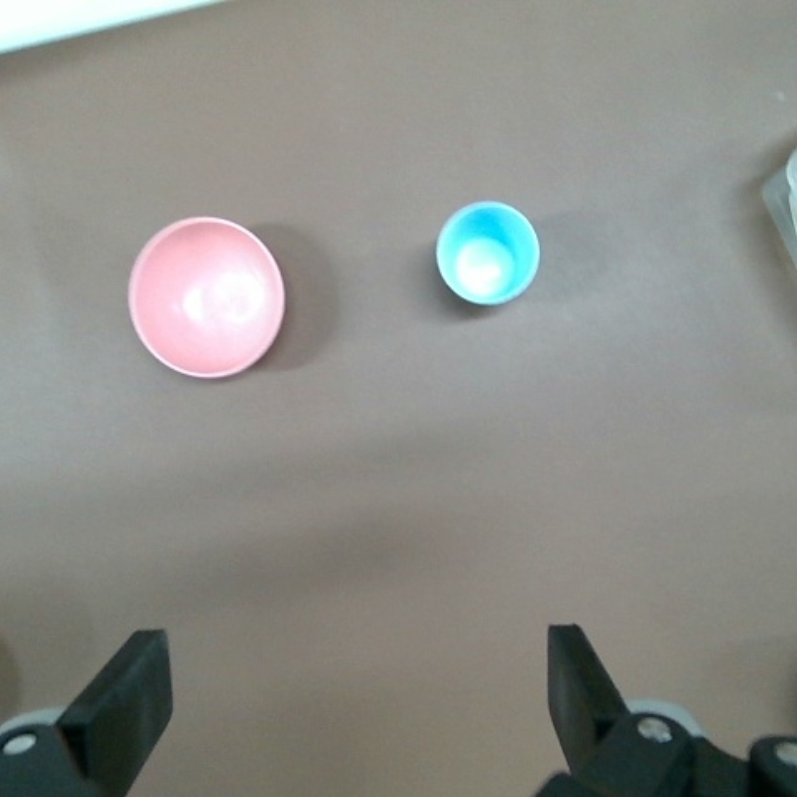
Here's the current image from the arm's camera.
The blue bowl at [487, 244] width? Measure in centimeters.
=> Roughly 8.3 cm.
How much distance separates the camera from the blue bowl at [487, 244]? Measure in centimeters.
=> Roughly 56.1 cm.
